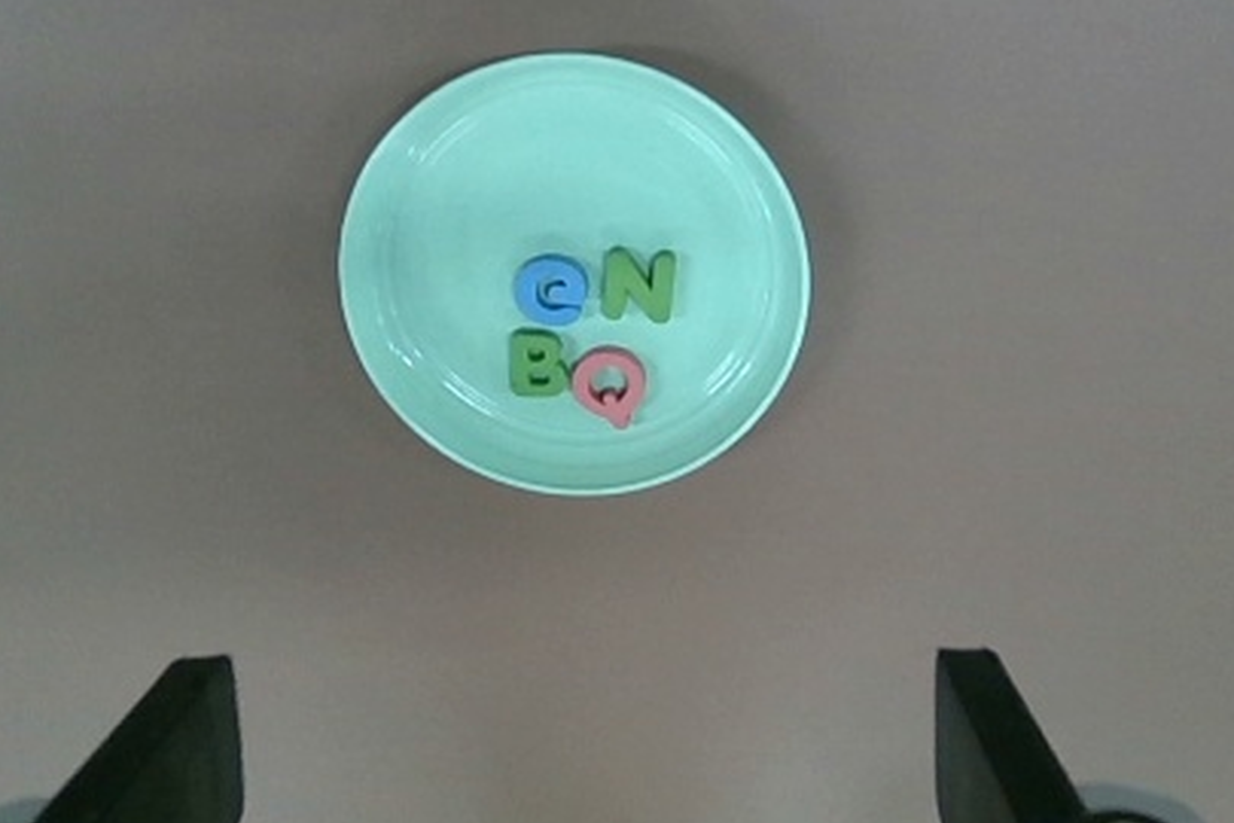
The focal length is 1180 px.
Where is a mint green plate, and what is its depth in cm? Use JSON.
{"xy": [540, 153], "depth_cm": 50.2}
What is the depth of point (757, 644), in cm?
58.1
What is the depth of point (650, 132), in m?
0.496
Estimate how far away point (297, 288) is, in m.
0.530
